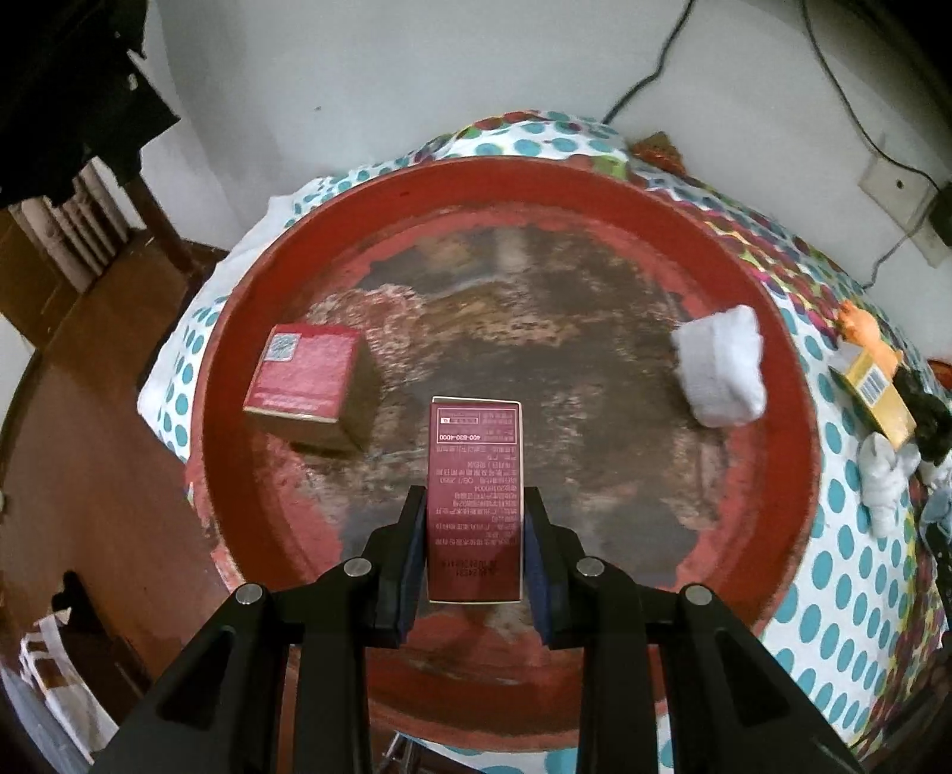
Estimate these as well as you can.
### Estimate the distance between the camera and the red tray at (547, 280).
The depth is 21.3 centimeters.

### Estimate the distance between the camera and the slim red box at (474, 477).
The depth is 10.9 centimeters.

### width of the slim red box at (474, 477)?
2.9 centimeters

